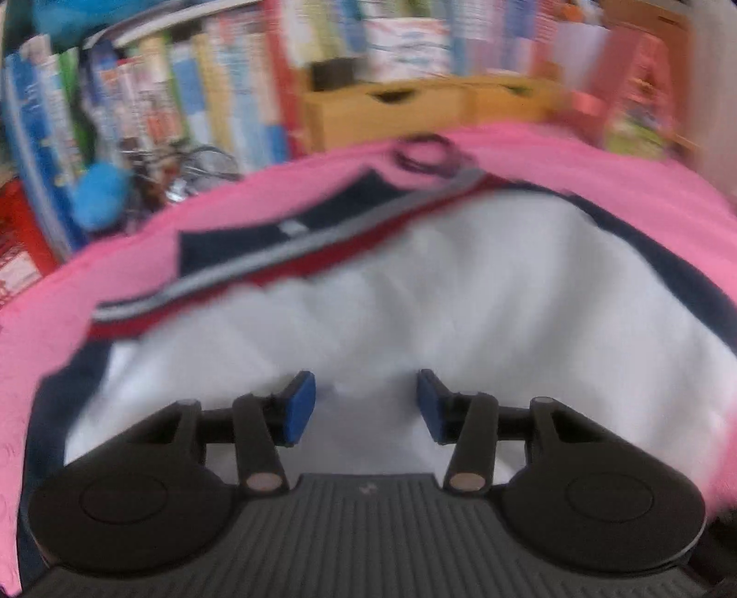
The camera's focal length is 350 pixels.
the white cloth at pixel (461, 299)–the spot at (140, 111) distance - 41.1 cm
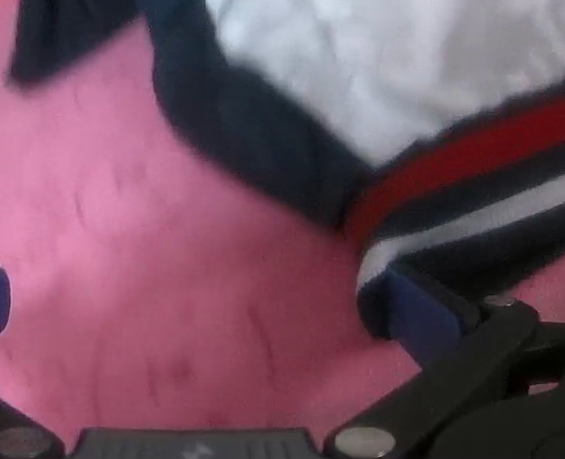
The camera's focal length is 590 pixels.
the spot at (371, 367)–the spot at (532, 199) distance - 6.5 cm
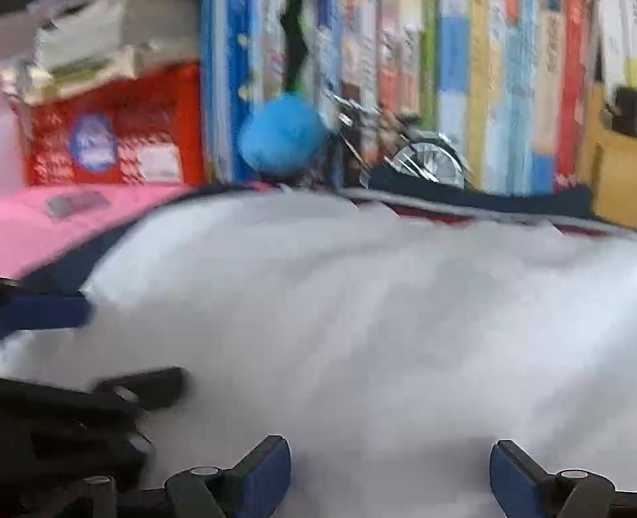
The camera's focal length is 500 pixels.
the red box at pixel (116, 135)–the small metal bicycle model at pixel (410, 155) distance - 34.6 cm
